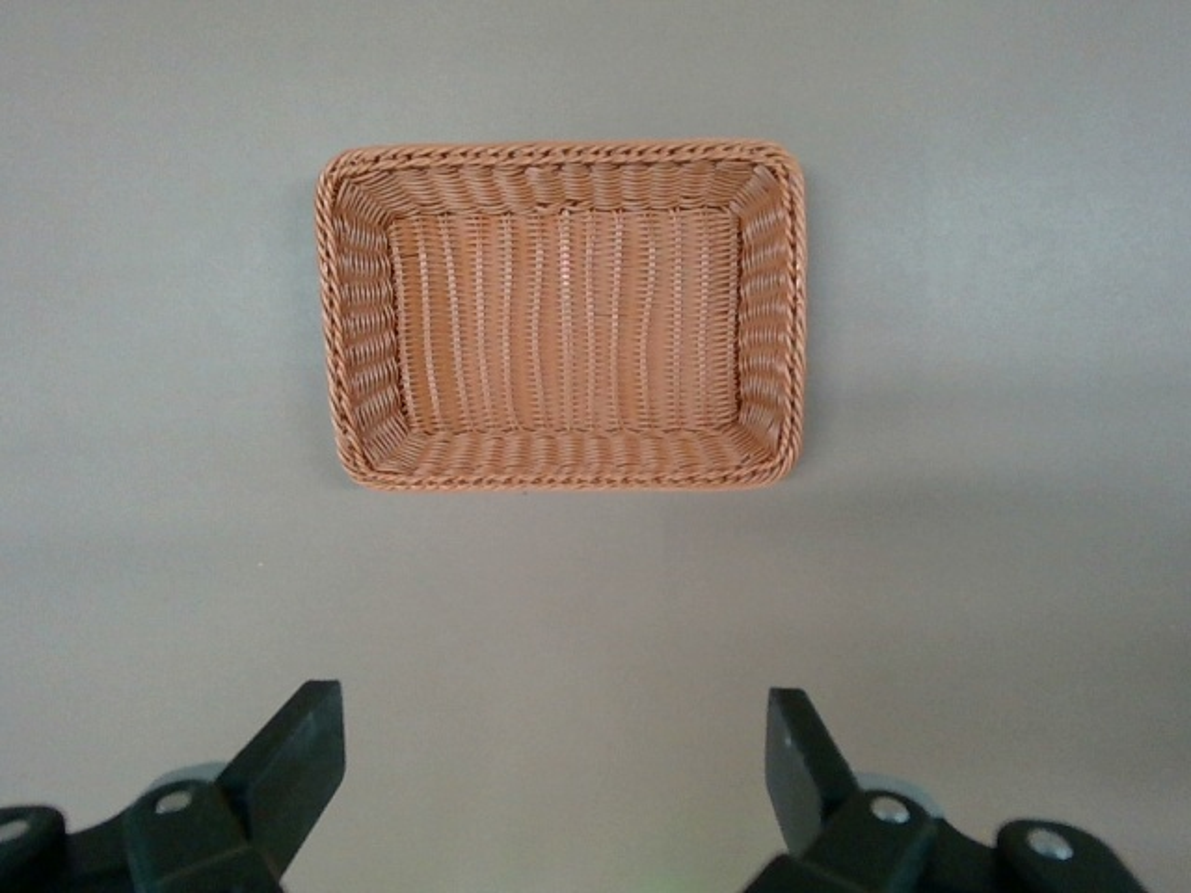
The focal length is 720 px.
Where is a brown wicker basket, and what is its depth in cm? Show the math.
Pixel: (561, 166)
Endpoints: (323, 317), (807, 313)
Apparent size = sqrt((807 - 323)^2 + (317 - 313)^2) = 484 px
Actual size ≈ 34.6 cm
Depth = focal length * actual size / apparent size = 720 * 34.6 / 484 = 51.5 cm
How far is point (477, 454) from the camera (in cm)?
56.4
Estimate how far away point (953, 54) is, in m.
0.537
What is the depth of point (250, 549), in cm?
61.4
